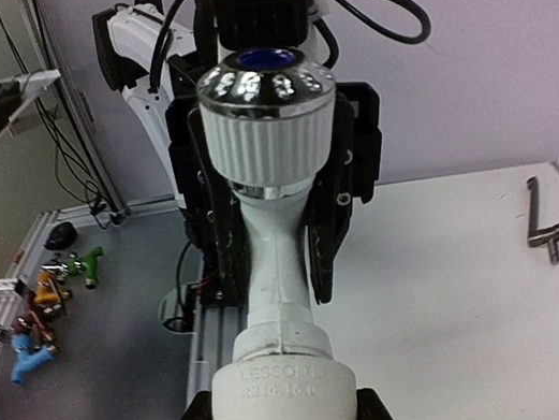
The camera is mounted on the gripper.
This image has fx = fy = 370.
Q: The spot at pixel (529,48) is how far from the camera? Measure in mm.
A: about 573 mm
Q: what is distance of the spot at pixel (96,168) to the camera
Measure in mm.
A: about 689 mm
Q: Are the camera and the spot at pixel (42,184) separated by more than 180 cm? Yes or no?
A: no
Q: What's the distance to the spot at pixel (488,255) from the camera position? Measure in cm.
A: about 56.3 cm
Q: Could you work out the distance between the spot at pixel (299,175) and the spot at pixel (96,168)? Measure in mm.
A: about 706 mm
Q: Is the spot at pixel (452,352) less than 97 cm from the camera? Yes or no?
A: yes
